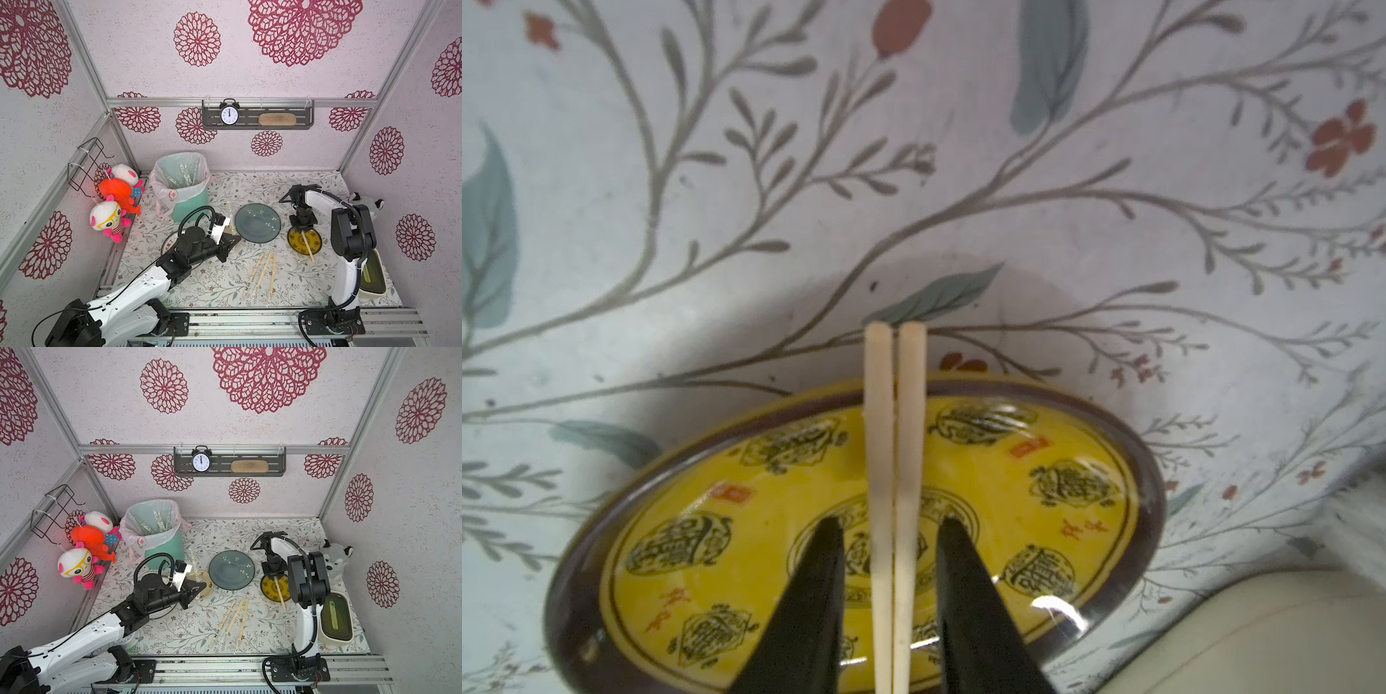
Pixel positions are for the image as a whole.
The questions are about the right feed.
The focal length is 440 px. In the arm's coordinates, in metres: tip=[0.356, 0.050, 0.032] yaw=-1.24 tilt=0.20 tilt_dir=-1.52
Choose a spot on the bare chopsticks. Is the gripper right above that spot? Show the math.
Bare chopsticks: pixel (912, 443)
Where the gripper would land: (892, 544)
Gap right in the picture ~ 0.004 m
Gap up in the picture ~ 0.025 m
Picture right, in the arm's axes = (cos(yaw), sin(yaw)) = (cos(-1.24), sin(-1.24)) = (0.325, -0.946)
Picture up, in the arm's axes = (-sin(yaw), cos(yaw)) = (0.946, 0.325)
Move = gap right * picture right + gap up * picture up = 0.004 * (0.325, -0.946) + 0.025 * (0.946, 0.325) = (0.025, 0.004) m
New position = tip + move = (0.356, 0.050) + (0.025, 0.004) = (0.381, 0.054) m
Distance to move = sqrt(0.025**2 + 0.004**2) = 0.025 m
Lined up (within 0.02 m)? 0.025 >= 0.02, so no
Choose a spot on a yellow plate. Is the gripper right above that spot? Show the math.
Yellow plate: pixel (1068, 455)
Where the gripper would land: (892, 544)
Gap right in the picture ~ 0.047 m
Gap up in the picture ~ 0.003 m
Picture right, in the arm's axes = (cos(yaw), sin(yaw)) = (cos(-1.24), sin(-1.24)) = (0.325, -0.946)
Picture up, in the arm's axes = (-sin(yaw), cos(yaw)) = (0.946, 0.325)
Move = gap right * picture right + gap up * picture up = 0.047 * (0.325, -0.946) + 0.003 * (0.946, 0.325) = (0.018, -0.043) m
New position = tip + move = (0.356, 0.050) + (0.018, -0.043) = (0.374, 0.007) m
Distance to move = sqrt(0.018**2 + (-0.043)**2) = 0.047 m
Lined up (within 0.02 m)? 0.047 >= 0.02, so no
